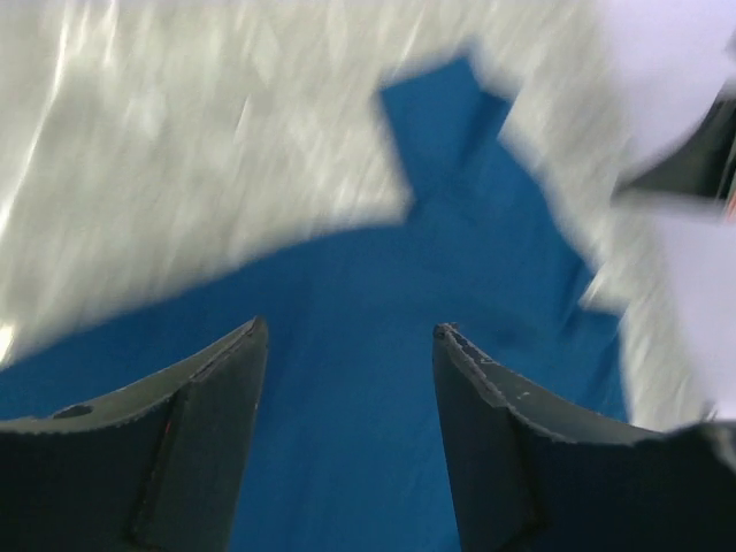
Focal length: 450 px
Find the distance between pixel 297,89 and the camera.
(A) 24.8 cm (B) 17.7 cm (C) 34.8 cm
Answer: C
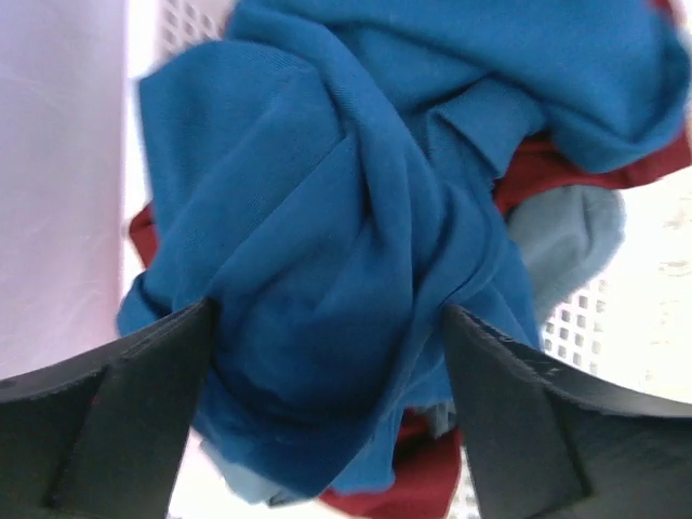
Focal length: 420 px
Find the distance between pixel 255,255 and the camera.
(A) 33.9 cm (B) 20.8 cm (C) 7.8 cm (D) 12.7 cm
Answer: D
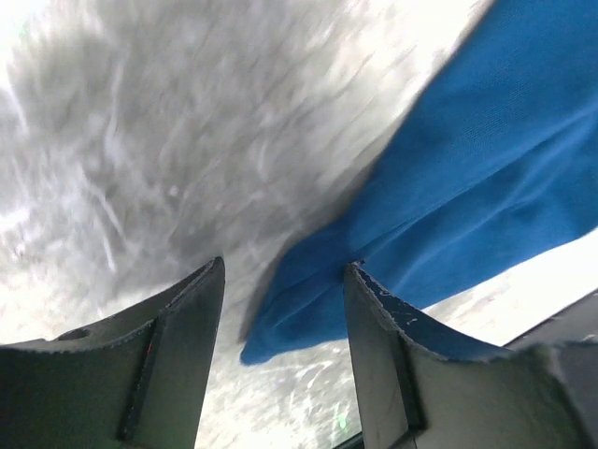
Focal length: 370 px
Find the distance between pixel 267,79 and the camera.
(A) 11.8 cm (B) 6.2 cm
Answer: A
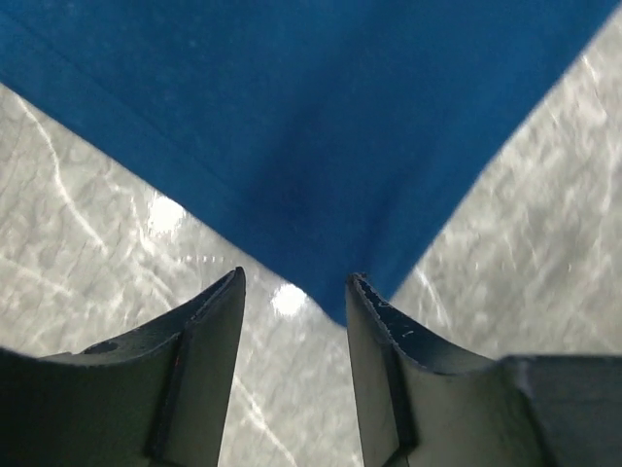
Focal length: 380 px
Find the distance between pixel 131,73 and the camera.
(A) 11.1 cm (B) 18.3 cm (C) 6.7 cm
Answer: B
